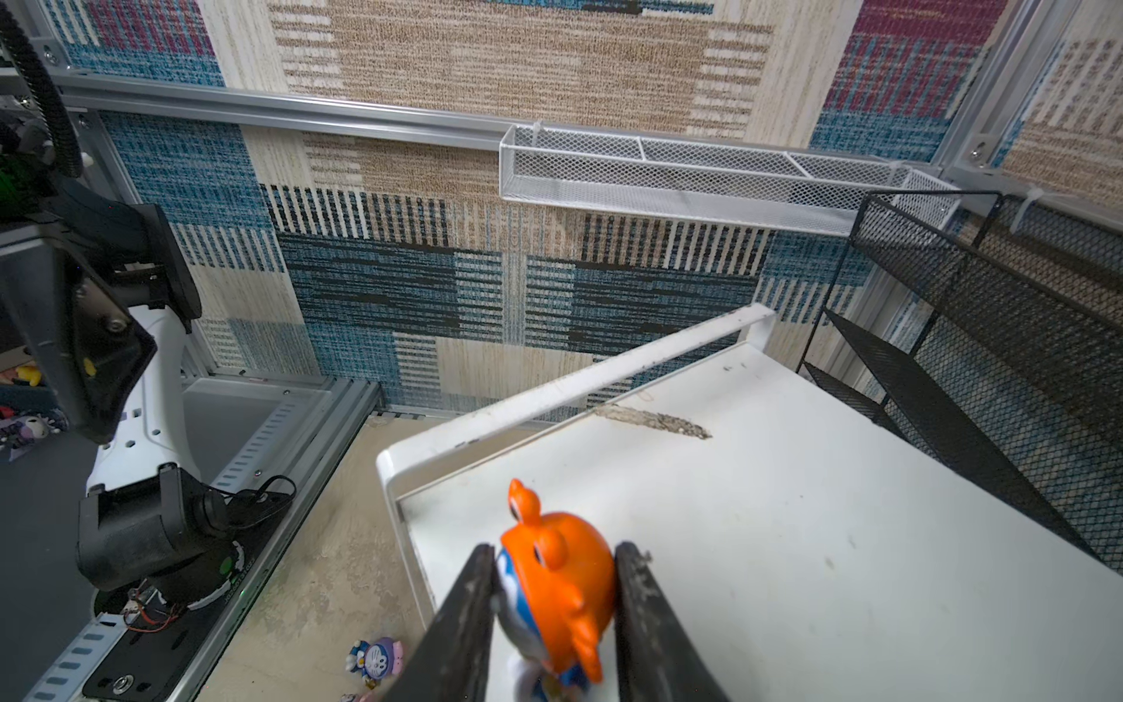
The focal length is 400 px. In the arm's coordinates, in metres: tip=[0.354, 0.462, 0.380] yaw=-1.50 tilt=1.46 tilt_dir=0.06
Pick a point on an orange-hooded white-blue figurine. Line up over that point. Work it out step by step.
Orange-hooded white-blue figurine: pixel (555, 564)
Going straight down, the gripper lands at: (551, 571)
Offset right in the image ≈ -0.001 m
Offset up in the image ≈ -0.008 m
Image right, in the arm's axes = (cos(yaw), sin(yaw)) = (cos(-1.50), sin(-1.50)) = (0.071, -0.997)
Image up, in the arm's axes = (-sin(yaw), cos(yaw)) = (0.997, 0.071)
Move = offset right × image right + offset up × image up = -0.001 × (0.071, -0.997) + (-0.008) × (0.997, 0.071) = (-0.008, 0.000) m
New position = tip + move = (0.354, 0.462) + (-0.008, 0.000) = (0.346, 0.462) m
Distance to move = √((-0.008)² + 0.000²) = 0.008 m
Lined up to begin with (within 0.02 m)? 0.008 < 0.02, so yes
